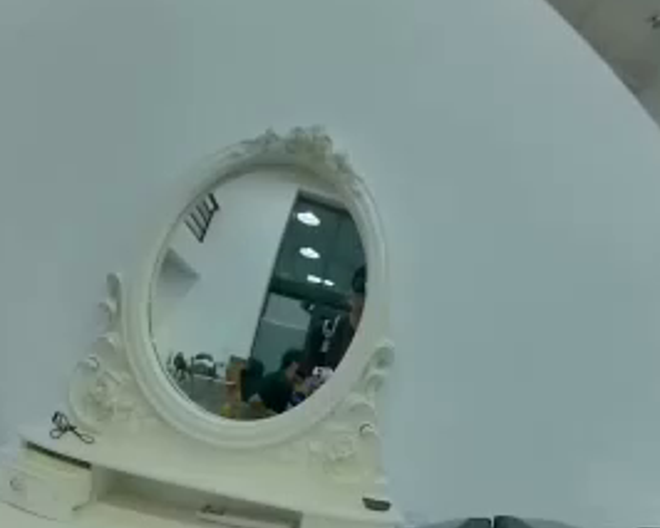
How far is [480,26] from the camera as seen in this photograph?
3.742 ft

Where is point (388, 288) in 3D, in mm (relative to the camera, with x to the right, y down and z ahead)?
(128, 55, 861)

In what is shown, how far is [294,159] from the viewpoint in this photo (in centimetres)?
94.2

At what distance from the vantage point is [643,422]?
0.80m

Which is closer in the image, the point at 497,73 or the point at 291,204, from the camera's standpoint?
the point at 291,204

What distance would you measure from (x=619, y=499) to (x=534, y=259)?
79.4 cm

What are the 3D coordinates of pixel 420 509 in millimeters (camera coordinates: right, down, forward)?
(166, 550, 724)

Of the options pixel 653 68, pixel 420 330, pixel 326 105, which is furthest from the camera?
pixel 653 68

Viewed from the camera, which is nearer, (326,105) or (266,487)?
(266,487)

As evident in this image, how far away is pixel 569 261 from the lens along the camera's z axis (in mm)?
926

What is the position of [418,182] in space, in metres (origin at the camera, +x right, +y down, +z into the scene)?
(0.210, -0.210, 0.946)

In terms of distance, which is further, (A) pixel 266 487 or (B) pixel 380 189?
(B) pixel 380 189

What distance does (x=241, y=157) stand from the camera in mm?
923

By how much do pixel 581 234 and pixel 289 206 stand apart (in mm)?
824

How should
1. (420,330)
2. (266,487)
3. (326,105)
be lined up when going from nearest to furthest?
(266,487)
(420,330)
(326,105)

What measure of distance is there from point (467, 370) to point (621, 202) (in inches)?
32.68

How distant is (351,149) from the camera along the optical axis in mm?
952

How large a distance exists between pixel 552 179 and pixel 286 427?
986 millimetres

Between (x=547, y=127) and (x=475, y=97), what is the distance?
0.845ft

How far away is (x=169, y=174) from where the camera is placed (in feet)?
2.99

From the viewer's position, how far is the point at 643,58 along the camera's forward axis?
3.44 m

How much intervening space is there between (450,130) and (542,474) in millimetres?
975

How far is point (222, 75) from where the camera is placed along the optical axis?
0.99 meters
